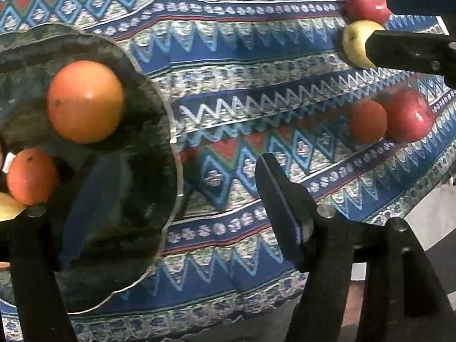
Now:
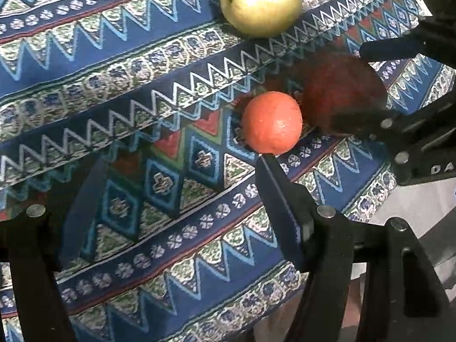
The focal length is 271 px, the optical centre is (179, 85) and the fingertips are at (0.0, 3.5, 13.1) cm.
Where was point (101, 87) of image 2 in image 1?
[270, 74]
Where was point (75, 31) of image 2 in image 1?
[251, 29]
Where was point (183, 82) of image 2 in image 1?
[317, 85]
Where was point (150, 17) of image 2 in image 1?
[297, 35]
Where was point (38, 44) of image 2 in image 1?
[226, 30]
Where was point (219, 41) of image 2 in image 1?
[337, 64]
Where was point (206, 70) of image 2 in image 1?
[330, 81]
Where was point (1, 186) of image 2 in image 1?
[196, 127]
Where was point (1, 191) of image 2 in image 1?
[196, 131]
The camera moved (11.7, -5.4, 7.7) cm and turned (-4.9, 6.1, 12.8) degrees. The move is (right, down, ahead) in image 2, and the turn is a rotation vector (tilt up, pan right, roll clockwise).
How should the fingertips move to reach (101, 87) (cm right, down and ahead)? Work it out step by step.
In image 1: (270, 74)
Lens distortion: small
Without the rotation = (270, 74) rotated by (4.9, -6.1, -12.8) degrees = (233, 35)
Shift in x = 233 - 101 = 132 px
Pixels from centre = 233 - 179 = 54 px
Depth = (focal length · move right - pixels from centre · move ahead) / shift = (271 · 11.7 - 54 · 7.7) / 132 = (3170.7 - 415.8) / 132 = 2754.9 / 132 = 20.9 cm
Right of the camera ≈ -6.2 cm
Down from the camera ≈ 0.2 cm
From the fingertips = (right, down, depth) - fingertips = (-6.2, 0.2, 20.9) - (0.0, 3.5, 13.1) = (-6.2, -3.3, 7.8) cm
Between the fingers? no
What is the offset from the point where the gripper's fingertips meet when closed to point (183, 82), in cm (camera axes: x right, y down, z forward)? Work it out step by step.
In image 1: (317, 85)
Lens distortion: too large to triangulate
Estimated depth ≈ 21.7 cm
Right of the camera = (x - centre x) · depth / focal length = (183 - 179) · 21.7 / 271 = 0.3 cm
Down from the camera = (y - centre y) · depth / focal length = (82 - 85) · 21.7 / 271 = -0.2 cm
From the fingertips = (right, down, depth) - fingertips = (0.3, -0.2, 21.7) - (0.0, 3.5, 13.1) = (0.3, -3.7, 8.6) cm
Between the fingers? no
